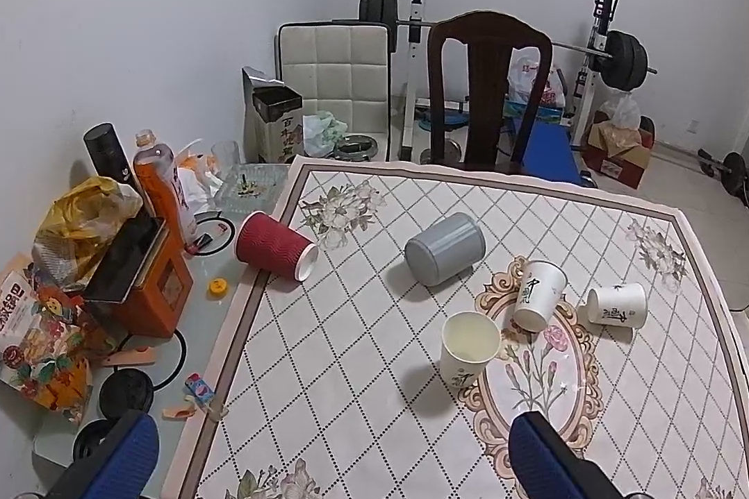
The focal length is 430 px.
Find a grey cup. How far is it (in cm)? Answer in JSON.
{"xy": [449, 246], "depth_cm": 59.9}
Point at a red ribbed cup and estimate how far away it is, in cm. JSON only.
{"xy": [267, 246], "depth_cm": 62.8}
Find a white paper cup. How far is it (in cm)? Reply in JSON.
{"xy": [472, 336], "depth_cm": 49.6}
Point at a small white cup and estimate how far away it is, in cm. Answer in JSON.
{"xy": [618, 305], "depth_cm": 53.2}
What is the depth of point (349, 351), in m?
0.58
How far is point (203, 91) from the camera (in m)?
0.95
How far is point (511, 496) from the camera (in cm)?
43.2
